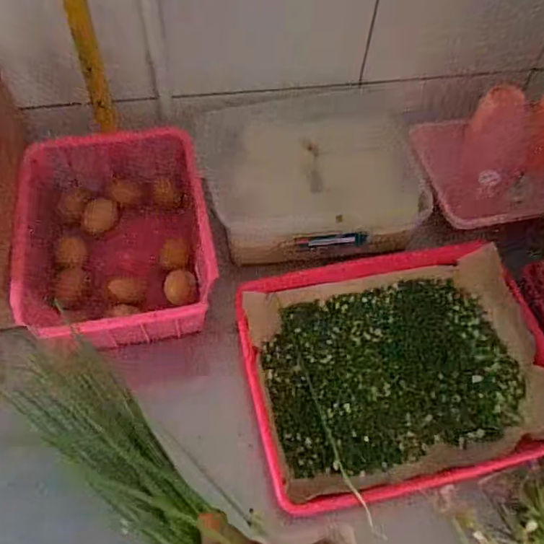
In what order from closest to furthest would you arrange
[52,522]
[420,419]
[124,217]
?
[52,522] < [420,419] < [124,217]

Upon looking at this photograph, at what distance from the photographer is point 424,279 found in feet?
2.328

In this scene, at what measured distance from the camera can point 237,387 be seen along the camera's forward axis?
622 millimetres

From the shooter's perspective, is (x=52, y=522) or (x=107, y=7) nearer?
(x=52, y=522)

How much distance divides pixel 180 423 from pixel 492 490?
363mm

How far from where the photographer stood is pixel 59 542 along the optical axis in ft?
1.773

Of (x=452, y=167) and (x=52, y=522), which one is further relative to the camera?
(x=452, y=167)

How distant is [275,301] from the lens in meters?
0.673

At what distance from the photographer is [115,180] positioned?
0.718 metres

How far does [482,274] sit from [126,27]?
565 mm

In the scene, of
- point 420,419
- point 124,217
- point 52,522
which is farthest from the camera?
point 124,217

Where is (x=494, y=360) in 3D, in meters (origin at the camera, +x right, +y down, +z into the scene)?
(0.282, 0.112, 0.654)

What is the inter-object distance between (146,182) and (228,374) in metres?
0.298

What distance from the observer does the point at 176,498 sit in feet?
1.304

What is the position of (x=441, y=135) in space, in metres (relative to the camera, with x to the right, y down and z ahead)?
(0.261, -0.210, 0.791)

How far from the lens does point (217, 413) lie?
0.614 meters

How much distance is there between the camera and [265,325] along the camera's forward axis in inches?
25.76

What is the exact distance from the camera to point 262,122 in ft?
2.438

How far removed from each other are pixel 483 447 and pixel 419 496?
0.097m

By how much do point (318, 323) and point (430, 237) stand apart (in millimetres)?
213

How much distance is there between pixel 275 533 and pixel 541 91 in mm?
670

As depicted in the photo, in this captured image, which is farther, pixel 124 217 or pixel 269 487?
pixel 124 217

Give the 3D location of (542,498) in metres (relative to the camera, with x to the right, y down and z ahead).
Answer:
(0.297, 0.249, 0.565)
